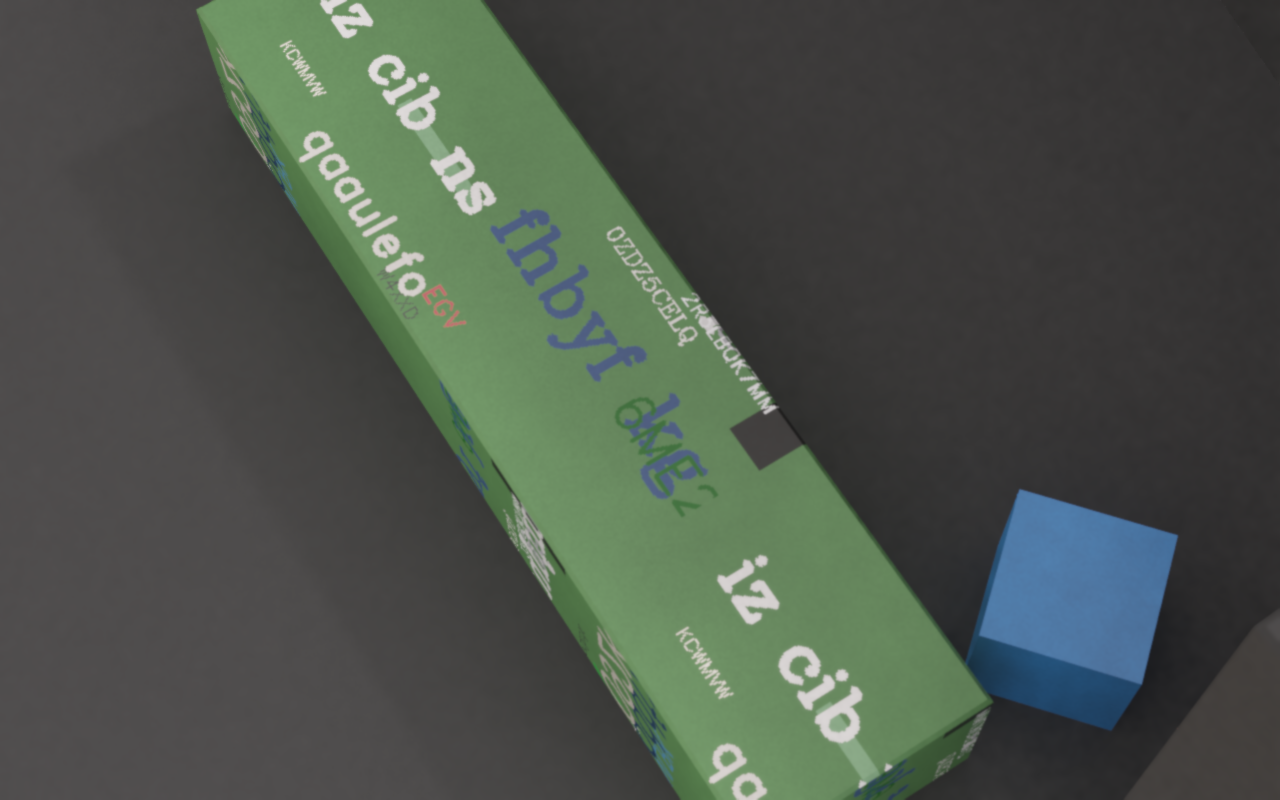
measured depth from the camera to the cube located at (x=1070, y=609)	388 millimetres.
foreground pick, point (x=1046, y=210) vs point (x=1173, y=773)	Point (x=1173, y=773).
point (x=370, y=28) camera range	430 millimetres.
